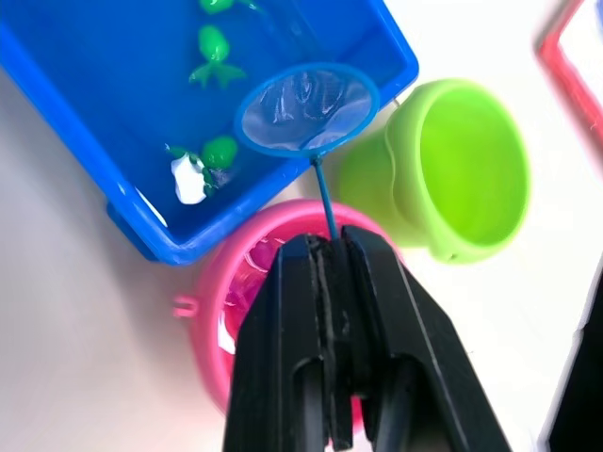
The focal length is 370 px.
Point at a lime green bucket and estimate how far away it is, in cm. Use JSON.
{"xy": [464, 136], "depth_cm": 26.5}
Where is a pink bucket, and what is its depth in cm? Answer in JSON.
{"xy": [217, 310], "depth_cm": 16.4}
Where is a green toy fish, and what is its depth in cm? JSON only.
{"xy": [214, 47], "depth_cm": 23.0}
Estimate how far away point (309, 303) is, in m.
0.062
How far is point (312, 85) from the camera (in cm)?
20.1
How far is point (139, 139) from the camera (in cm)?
21.0
